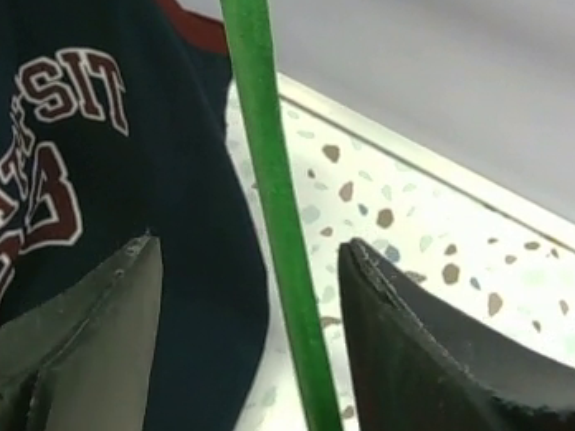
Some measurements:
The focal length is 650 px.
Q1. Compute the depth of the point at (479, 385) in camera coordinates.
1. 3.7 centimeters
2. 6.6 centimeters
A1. 2

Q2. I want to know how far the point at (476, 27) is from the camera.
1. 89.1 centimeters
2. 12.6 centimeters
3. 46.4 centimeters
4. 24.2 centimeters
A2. 3

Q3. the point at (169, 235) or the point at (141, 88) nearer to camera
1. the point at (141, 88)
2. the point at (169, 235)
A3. 1

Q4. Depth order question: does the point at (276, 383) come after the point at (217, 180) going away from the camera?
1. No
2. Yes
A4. 2

